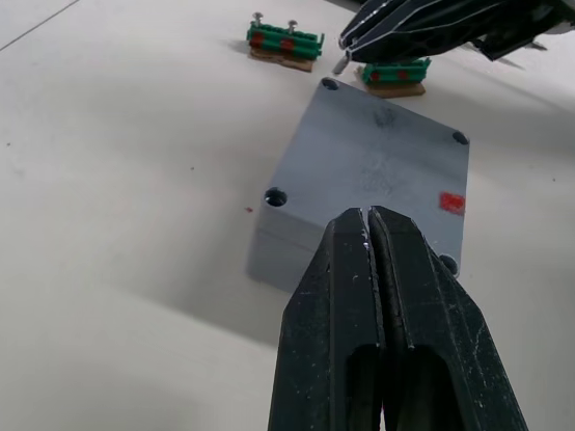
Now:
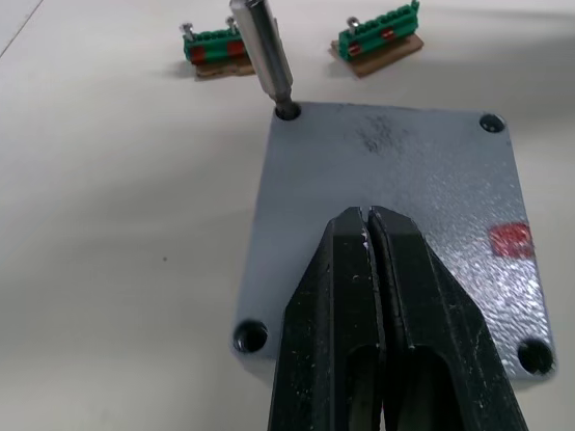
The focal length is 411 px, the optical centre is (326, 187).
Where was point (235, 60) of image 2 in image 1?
[283, 53]
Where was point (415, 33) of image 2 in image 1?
[421, 82]
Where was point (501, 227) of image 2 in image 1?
[448, 195]
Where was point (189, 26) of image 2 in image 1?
[260, 15]
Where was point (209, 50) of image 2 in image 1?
[266, 38]
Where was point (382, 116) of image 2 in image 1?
[389, 107]
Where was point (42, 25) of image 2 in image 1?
out of view
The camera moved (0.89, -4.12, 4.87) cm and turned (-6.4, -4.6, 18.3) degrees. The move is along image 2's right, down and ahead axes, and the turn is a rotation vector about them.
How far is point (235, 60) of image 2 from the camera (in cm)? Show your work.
In image 1: (283, 53)
Lens distortion: small
With the camera's turn undone = (283, 53) rotated by (6.4, 4.6, -18.3) degrees = (266, 18)
Shift in y = 18 - 60 = -42 px
Pixels from centre = 18 - 187 = -169 px
Depth = (focal length · move down - pixels from centre · move ahead) / shift = (411 · (-4.12) - (-169) · 4.87) / (-42) = (-1693.32 - (-823.03)) / (-42) = -870.29 / (-42) = 20.7 cm
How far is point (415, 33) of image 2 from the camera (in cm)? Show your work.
In image 1: (421, 82)
Lens distortion: small
With the camera's turn undone = (421, 82) rotated by (6.4, 4.6, -18.3) degrees = (413, -2)
Shift in y = -2 - 33 = -35 px
Pixels from centre = -2 - 187 = -189 px
Depth = (focal length · move down - pixels from centre · move ahead) / shift = (411 · (-4.12) - (-189) · 4.87) / (-35) = (-1693.32 - (-920.43)) / (-35) = -772.89 / (-35) = 22.1 cm
